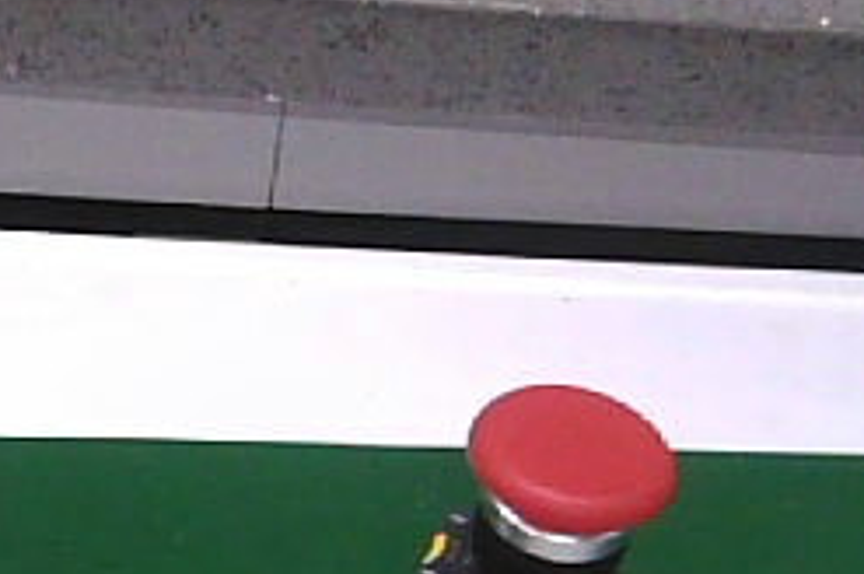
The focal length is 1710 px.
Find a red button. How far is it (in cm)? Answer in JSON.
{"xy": [568, 456], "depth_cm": 31.8}
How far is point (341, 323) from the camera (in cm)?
57.2
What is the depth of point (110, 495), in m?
0.400
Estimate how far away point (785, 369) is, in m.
0.577
